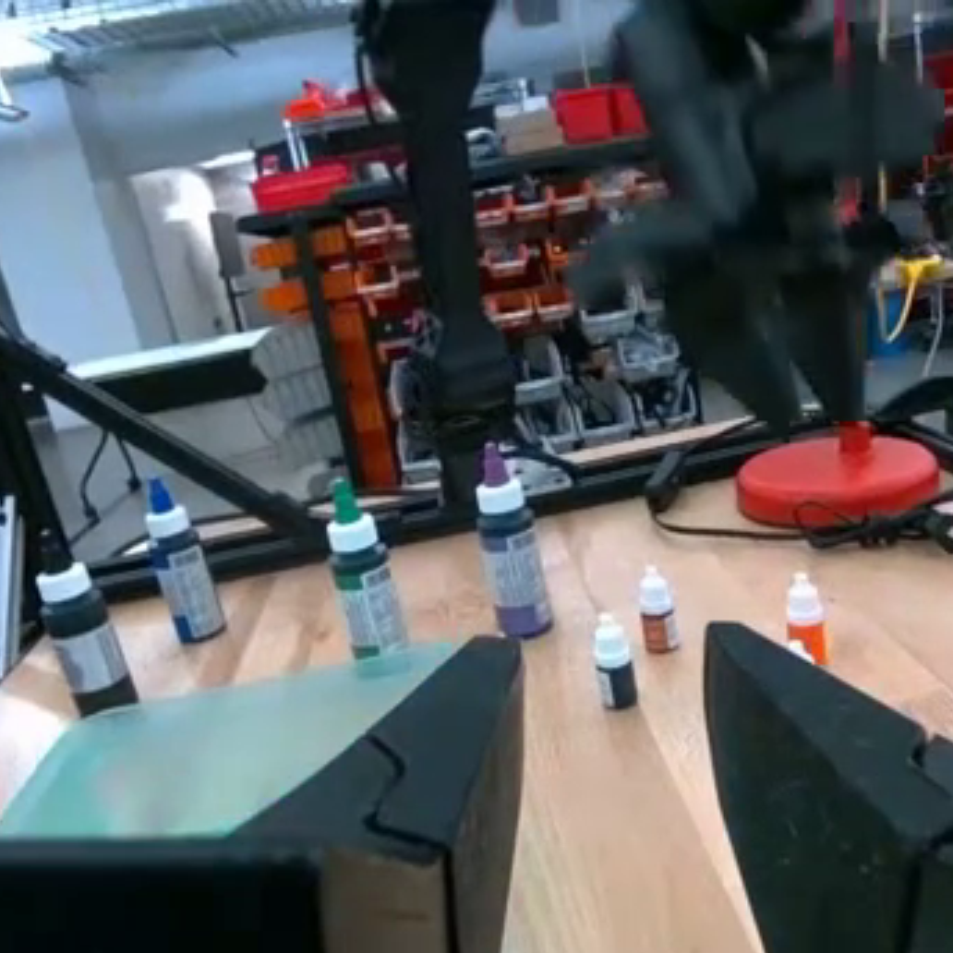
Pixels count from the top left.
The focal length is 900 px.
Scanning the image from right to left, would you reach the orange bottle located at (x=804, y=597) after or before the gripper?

before

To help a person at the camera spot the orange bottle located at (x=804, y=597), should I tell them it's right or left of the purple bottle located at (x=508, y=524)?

right

